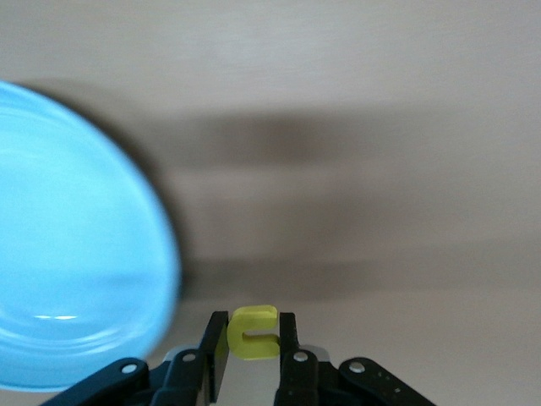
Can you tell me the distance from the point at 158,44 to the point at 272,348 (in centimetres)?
16.4

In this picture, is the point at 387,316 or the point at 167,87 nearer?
the point at 167,87

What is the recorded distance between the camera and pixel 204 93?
179 mm

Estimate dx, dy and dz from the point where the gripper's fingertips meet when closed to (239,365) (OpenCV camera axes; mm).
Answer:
(-14, 55, 76)

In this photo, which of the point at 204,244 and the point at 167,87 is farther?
the point at 204,244

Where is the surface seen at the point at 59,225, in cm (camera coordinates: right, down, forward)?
(-13.0, 1.1, 19.8)

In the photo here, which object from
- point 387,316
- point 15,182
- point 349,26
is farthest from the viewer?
point 387,316

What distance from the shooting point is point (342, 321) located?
8.97 inches

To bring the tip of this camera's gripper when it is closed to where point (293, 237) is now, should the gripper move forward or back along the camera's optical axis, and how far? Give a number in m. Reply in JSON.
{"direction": "forward", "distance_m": 0.043}

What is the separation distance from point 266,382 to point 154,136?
7.62 inches

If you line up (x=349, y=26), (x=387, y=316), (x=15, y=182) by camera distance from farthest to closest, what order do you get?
(x=387, y=316)
(x=15, y=182)
(x=349, y=26)

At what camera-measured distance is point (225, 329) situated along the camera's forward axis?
0.154 meters

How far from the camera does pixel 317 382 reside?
10.1 cm

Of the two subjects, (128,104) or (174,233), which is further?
(174,233)

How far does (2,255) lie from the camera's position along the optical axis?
0.205 m

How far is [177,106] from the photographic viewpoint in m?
0.181

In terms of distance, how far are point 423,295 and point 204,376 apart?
0.167 m

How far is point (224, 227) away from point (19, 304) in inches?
5.84

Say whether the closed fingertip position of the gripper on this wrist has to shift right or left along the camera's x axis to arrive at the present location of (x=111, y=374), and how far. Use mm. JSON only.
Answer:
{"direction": "left", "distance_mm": 42}

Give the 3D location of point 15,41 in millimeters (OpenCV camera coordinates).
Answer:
(-135, -87, 170)

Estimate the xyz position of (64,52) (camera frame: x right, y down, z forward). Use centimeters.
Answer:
(-11.1, -8.1, 17.2)

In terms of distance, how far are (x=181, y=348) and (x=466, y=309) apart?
199mm

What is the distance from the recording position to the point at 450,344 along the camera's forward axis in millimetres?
234

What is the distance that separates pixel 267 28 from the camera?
16.8cm

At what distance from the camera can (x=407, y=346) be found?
0.235 meters

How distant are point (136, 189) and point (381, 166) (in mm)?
140

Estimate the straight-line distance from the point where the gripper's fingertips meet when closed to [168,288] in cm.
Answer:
6.2
